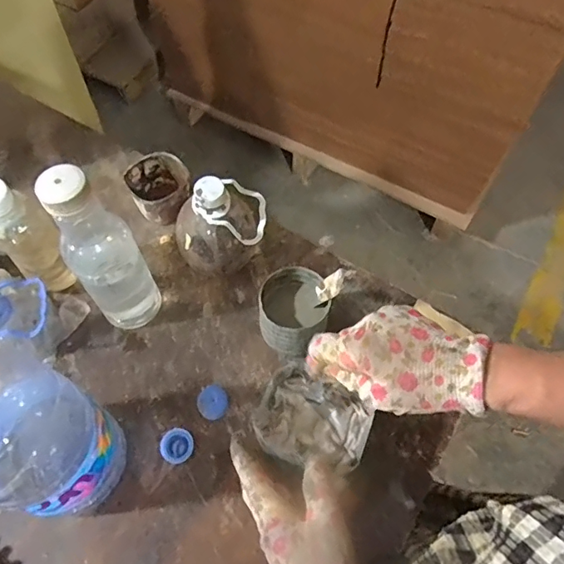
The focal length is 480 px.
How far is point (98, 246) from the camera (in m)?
0.43
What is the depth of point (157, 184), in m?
0.59
